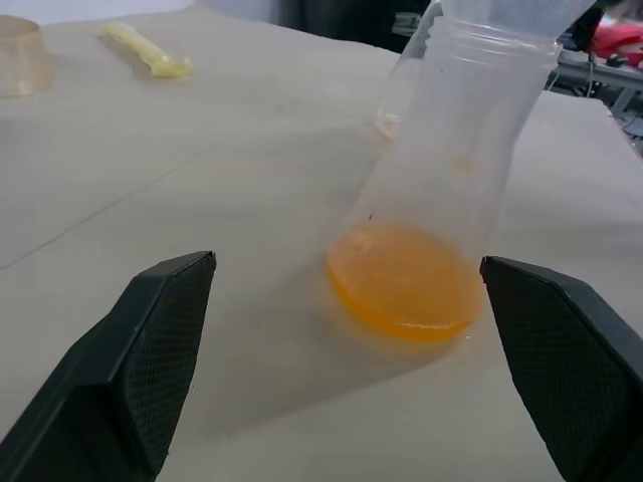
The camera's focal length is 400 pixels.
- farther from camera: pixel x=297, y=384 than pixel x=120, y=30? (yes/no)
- no
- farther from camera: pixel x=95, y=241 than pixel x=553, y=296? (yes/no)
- yes
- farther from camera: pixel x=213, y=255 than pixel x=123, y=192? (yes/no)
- no
